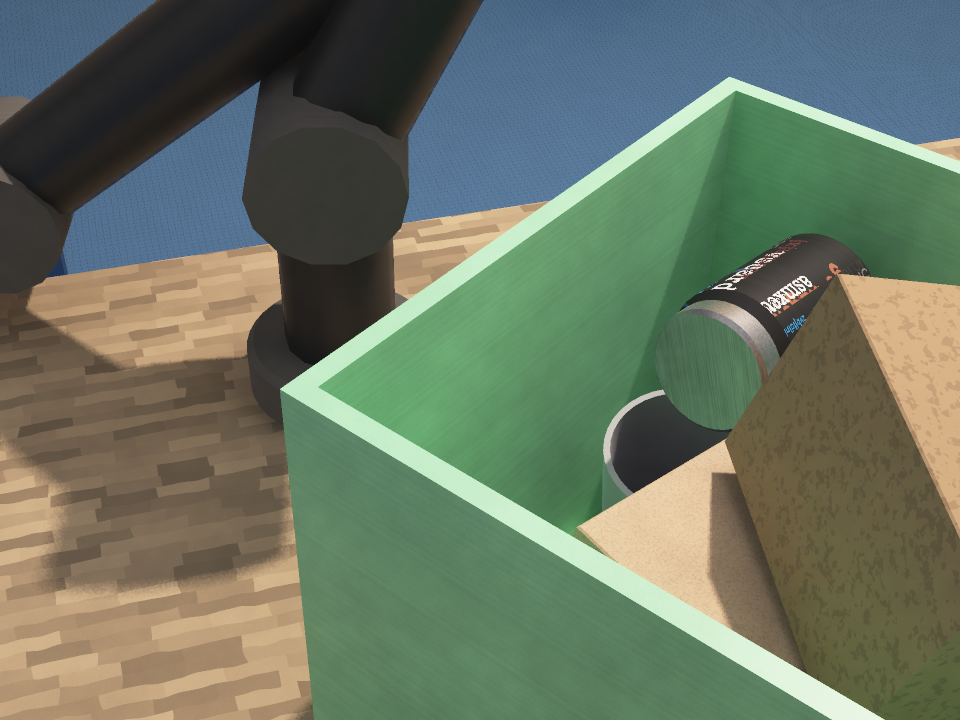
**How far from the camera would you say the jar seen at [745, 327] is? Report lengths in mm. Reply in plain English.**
577 mm or so.

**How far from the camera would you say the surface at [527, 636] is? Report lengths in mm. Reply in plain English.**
476 mm or so.

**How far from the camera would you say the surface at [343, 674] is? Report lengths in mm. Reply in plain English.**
582 mm or so.

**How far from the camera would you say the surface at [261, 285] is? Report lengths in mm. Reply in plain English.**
915 mm or so.

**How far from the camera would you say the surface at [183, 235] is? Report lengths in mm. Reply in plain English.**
2065 mm or so.

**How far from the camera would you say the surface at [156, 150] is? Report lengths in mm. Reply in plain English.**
784 mm or so.

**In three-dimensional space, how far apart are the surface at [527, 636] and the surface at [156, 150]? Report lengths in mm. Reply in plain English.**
About 420 mm apart.

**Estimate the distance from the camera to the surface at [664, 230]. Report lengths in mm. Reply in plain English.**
Somewhere near 673 mm.

